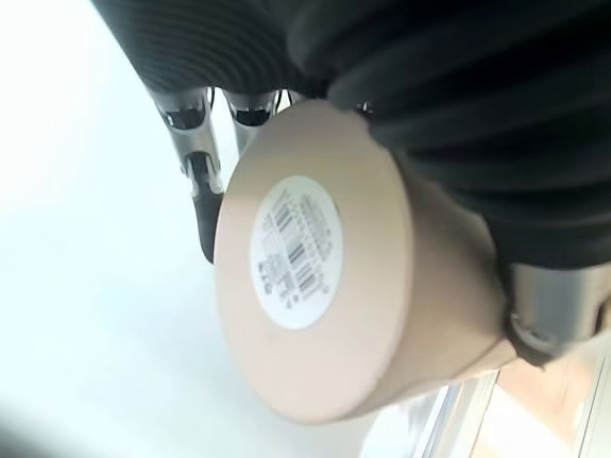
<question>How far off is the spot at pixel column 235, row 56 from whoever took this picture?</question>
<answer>0.076 m</answer>
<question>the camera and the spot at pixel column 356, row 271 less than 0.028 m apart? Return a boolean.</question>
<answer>False</answer>
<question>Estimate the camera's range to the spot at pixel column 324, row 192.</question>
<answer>0.078 m</answer>
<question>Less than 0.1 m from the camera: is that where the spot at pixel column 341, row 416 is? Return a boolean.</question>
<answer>True</answer>
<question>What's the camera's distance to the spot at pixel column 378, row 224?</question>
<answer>0.067 m</answer>
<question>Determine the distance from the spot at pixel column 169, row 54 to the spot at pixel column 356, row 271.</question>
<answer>0.065 m</answer>
